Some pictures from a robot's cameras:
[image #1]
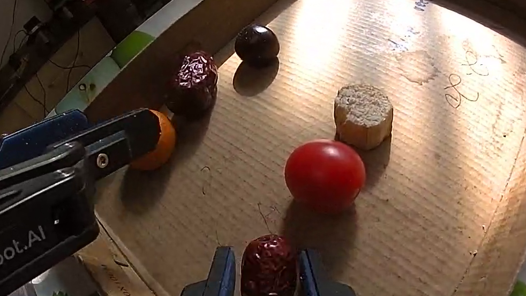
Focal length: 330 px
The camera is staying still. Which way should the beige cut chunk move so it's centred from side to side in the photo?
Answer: Left
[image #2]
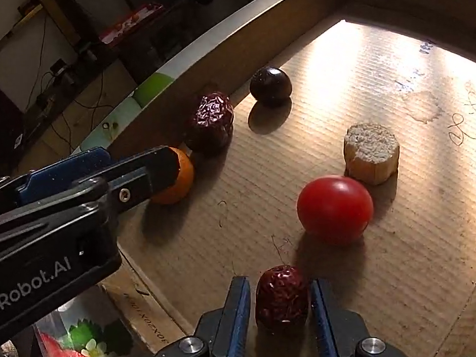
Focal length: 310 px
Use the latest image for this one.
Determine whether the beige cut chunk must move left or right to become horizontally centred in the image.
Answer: Left
